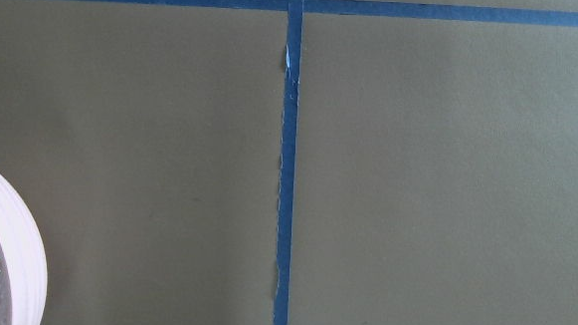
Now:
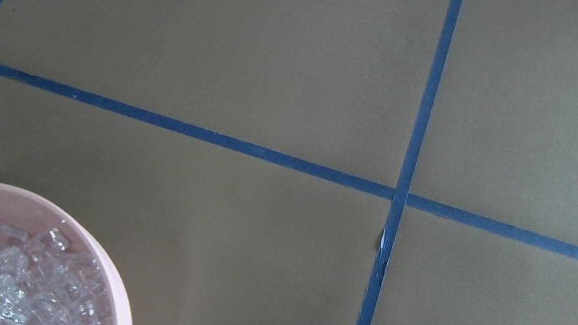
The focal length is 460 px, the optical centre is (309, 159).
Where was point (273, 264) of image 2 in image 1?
[176, 116]
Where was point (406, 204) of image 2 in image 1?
[304, 11]
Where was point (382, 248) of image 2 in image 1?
[289, 67]
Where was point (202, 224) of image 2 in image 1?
[84, 95]
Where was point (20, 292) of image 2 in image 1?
out of view
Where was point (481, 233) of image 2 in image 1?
[393, 21]
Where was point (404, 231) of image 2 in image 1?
[309, 42]
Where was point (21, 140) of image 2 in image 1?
out of view
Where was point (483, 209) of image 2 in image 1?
out of view
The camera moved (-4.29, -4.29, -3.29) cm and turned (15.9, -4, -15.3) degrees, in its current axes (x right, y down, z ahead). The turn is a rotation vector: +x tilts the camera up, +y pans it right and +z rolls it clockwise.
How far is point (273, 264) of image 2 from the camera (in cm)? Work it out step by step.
Match in image 1: (176, 116)
Lens distortion: small
Corrected for the turn = (176, 116) rotated by (-15.9, 4, 15.3) degrees = (209, 214)
Disparity in x = 209 - 273 = -64 px
Pixels from centre = 209 - 309 = -100 px
Depth = (focal length × move right - pixels from centre × move ahead) / disparity = (460 × (-4.29) - (-100) × (-3.29)) / (-64) = (-1973.4 - 329) / (-64) = -2302.4 / (-64) = 36.0 cm
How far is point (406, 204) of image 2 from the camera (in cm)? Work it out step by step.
Match in image 1: (304, 11)
Lens distortion: small
Corrected for the turn = (304, 11) rotated by (-15.9, 4, 15.3) degrees = (356, 150)
Disparity in y = 150 - 204 = -54 px
Pixels from centre = 150 - 159 = -9 px
Depth = (focal length × move down - pixels from centre × move ahead) / disparity = (460 × (-4.29) - (-9) × (-3.29)) / (-54) = (-1973.4 - 29.61) / (-54) = -2003.01 / (-54) = 37.1 cm
